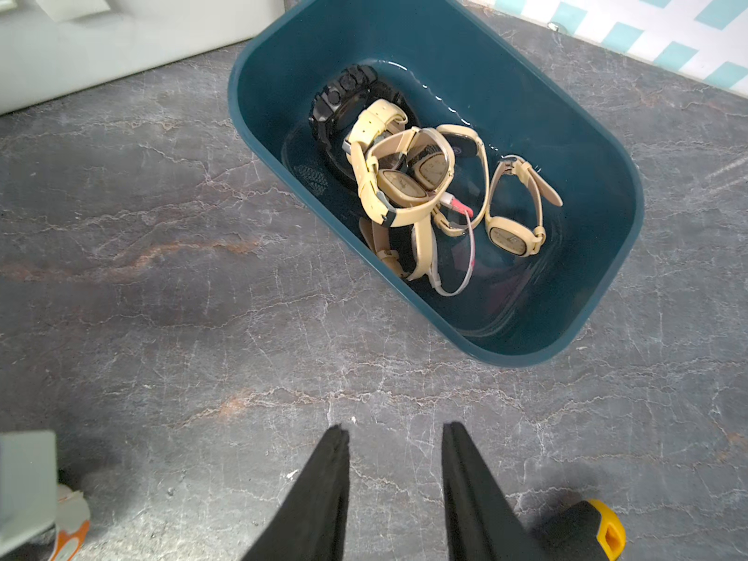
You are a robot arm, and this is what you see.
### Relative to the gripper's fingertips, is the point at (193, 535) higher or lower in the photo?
lower

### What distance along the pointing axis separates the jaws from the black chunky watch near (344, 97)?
roughly 0.167 m

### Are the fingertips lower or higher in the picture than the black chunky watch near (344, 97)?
lower

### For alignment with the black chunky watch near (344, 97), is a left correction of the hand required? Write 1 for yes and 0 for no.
1

